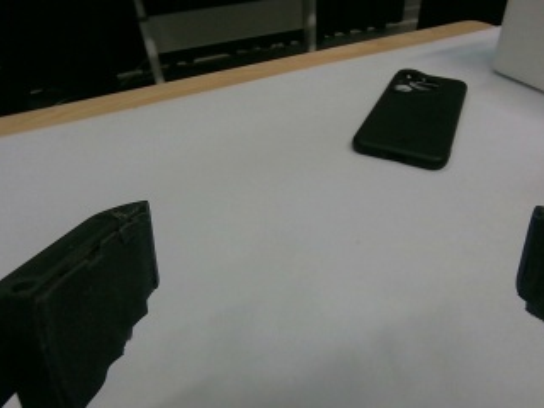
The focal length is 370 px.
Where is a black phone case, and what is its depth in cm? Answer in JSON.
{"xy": [407, 131], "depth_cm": 31.2}
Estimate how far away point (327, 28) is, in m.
2.313
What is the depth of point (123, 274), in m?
0.077
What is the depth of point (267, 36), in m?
1.766
